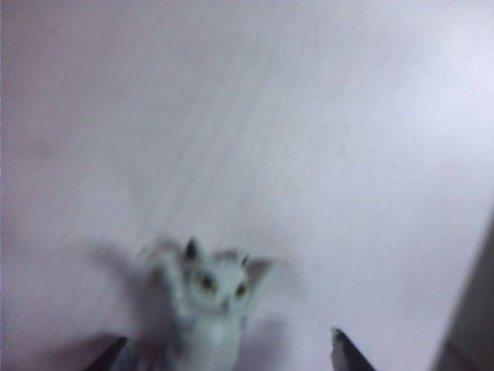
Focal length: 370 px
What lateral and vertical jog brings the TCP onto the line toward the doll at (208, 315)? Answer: You'd go 0.7 centimetres to the left and 0.4 centimetres up.
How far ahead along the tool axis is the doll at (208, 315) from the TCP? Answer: It's 0.7 centimetres.
